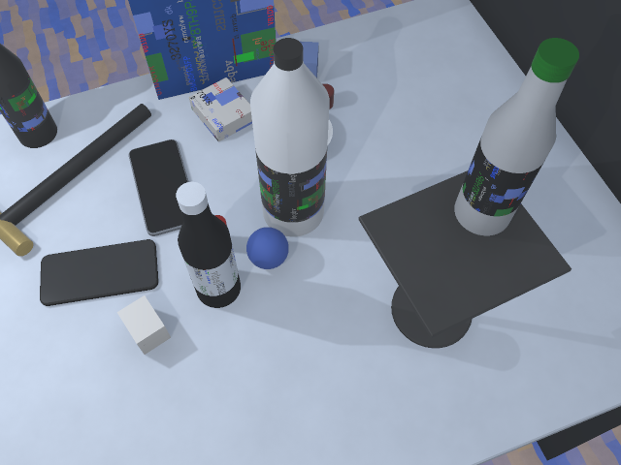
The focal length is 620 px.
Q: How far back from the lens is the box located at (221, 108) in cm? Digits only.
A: 94.7
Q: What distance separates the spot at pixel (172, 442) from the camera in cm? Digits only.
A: 73.6
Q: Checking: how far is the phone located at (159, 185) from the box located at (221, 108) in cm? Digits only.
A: 15.3
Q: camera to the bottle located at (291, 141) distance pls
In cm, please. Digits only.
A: 68.4
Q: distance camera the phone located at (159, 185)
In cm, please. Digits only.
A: 90.4
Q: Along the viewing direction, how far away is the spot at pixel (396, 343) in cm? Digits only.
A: 79.8
